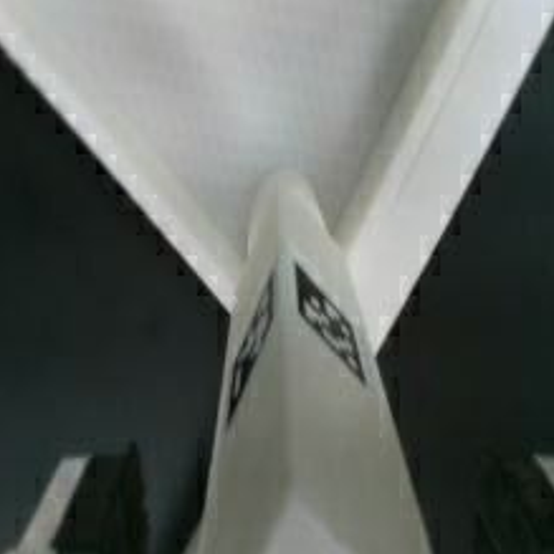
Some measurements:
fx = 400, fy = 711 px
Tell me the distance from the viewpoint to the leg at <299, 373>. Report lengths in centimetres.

Estimated at 7.6 centimetres.

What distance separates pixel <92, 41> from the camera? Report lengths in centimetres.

Approximately 17.0 centimetres.

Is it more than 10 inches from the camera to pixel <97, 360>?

no

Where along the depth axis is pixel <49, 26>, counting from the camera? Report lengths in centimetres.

The depth is 16.8 centimetres.

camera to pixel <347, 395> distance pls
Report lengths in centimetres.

About 8.5 centimetres from the camera.

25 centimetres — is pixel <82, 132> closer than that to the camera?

yes

